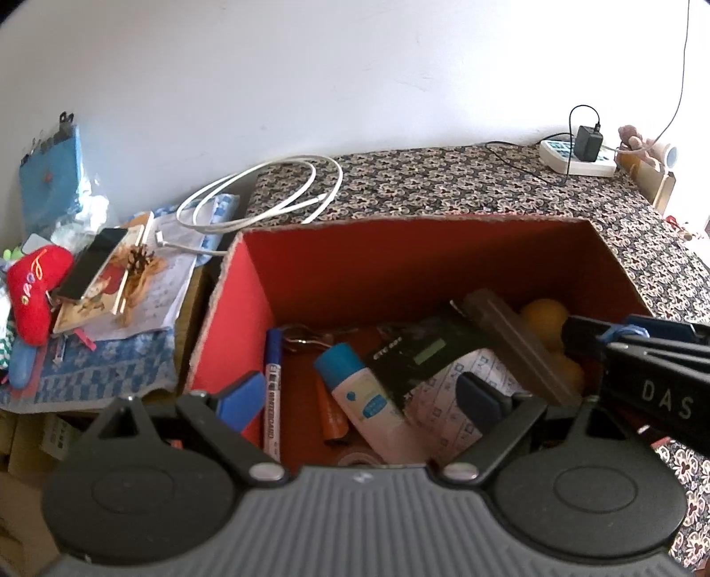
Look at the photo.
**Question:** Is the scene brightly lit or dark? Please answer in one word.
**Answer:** Bright

**Question:** Checking: how far is the blue cap seen at (x=339, y=362) from my camera right now (inches)? A rough figure will do.
**Answer:** 10 inches

**Question:** Distance from camera to the brown case seen at (x=519, y=351): does it exceed 13 inches?
**Answer:** No

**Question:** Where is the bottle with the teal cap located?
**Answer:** Inside the red open box

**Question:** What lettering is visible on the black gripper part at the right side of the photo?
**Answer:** The letters "DAS" are marked on it.

**Question:** In this picture, how far from the camera is the book seen at (x=113, y=283) (inches)? A rough figure will do.
**Answer:** 15 inches

**Question:** What's the camera depth reading for the red cardboard box seen at (x=400, y=224) (inches)? A rough figure will do.
**Answer:** 9 inches

